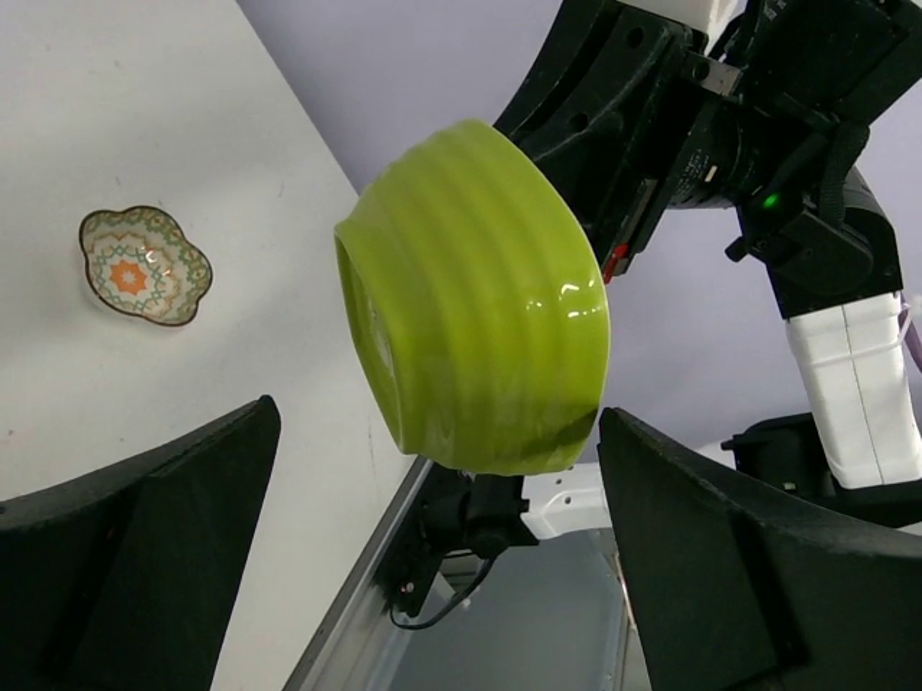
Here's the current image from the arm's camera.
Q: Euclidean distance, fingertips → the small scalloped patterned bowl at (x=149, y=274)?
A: 40.2 cm
